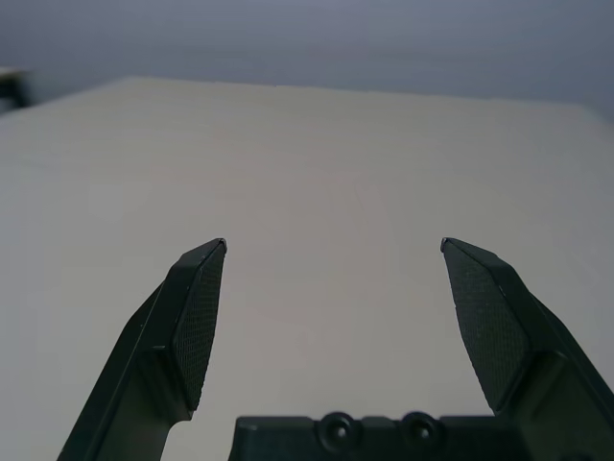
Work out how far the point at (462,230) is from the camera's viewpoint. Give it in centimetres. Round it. 37 centimetres
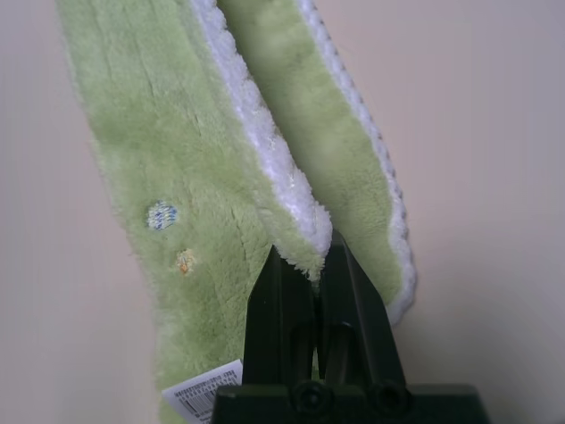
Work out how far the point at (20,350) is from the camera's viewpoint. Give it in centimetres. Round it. 18 centimetres
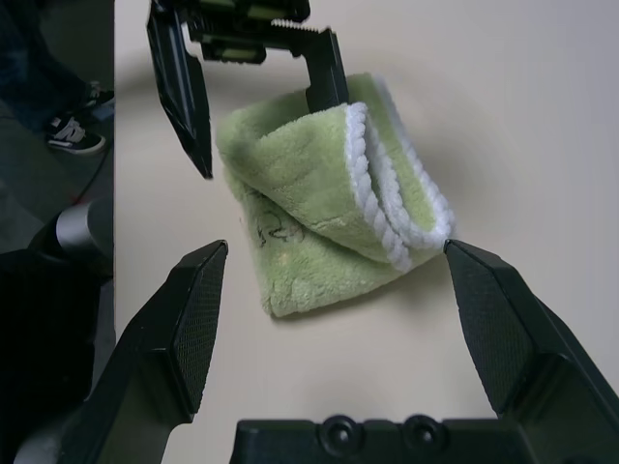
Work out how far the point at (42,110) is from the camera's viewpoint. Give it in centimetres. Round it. 114 centimetres
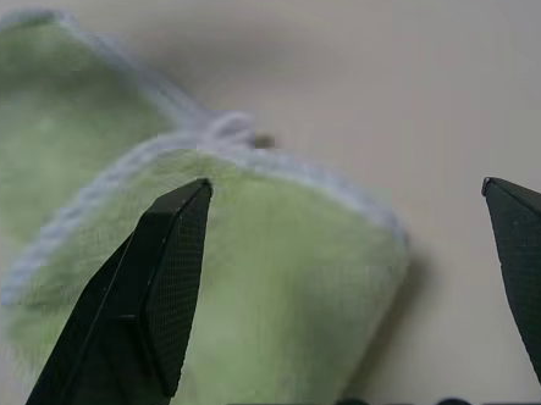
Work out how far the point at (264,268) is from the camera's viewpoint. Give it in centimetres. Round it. 21 centimetres
